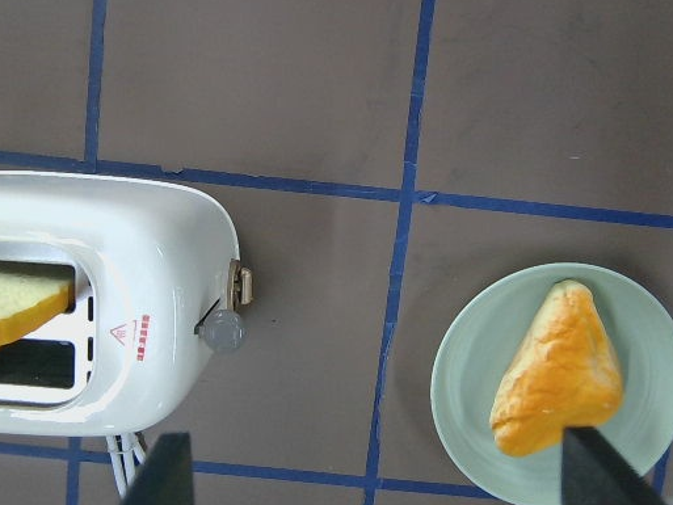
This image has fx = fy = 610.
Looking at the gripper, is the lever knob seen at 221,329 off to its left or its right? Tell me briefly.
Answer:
Left, judging by the image.
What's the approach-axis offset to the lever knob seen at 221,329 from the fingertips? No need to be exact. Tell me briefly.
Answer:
Roughly 17 centimetres.
